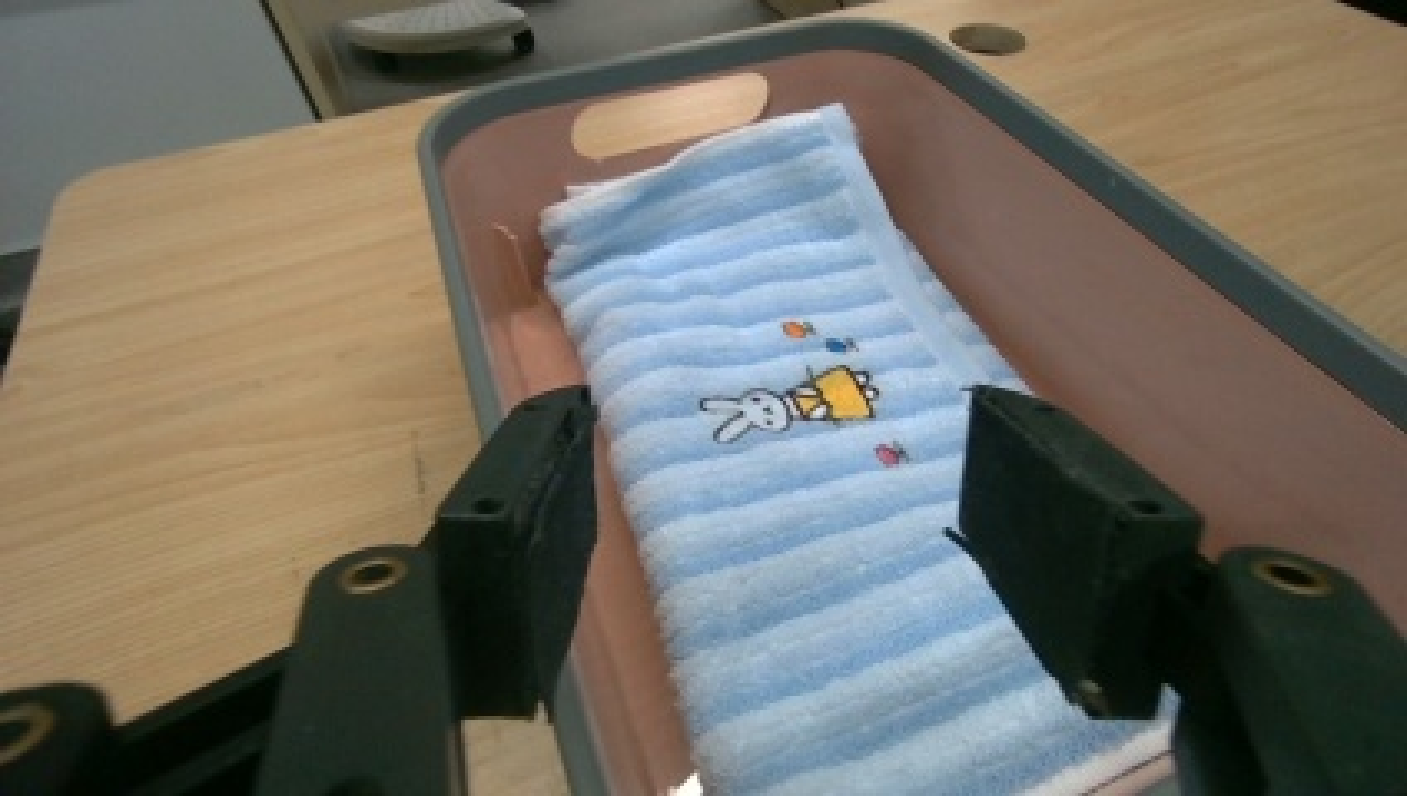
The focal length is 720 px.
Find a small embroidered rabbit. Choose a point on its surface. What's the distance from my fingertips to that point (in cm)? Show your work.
Where the fingertips would meet: pixel (765, 445), depth ≈ 11.4 cm
Small embroidered rabbit: pixel (837, 396), depth ≈ 24.5 cm
Ahead = object depth − fingertip depth = 24.5 − 11.4 = 13.1 cm
Right of the fingertips ≈ 3.6 cm
Down from the fingertips ≈ -0.8 cm
Total distance = √(ahead² + right² + down²) = √(13.1² + 3.6² + (-0.8)²) = 13.6 cm
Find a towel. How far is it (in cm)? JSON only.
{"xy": [784, 353], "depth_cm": 25.7}
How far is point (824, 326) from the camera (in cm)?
26.6
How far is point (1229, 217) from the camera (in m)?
0.34
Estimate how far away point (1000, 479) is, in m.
0.09
